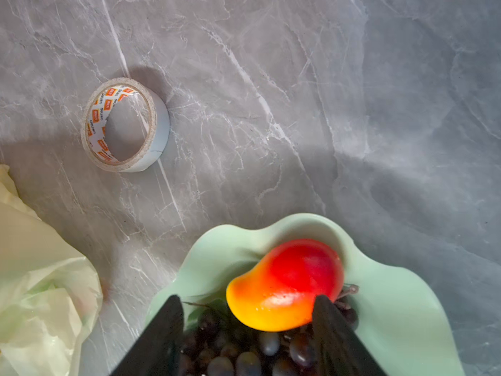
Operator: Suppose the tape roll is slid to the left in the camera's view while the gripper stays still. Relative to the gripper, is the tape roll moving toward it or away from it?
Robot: Away from it.
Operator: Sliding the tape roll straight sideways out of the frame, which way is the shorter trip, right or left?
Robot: Left.
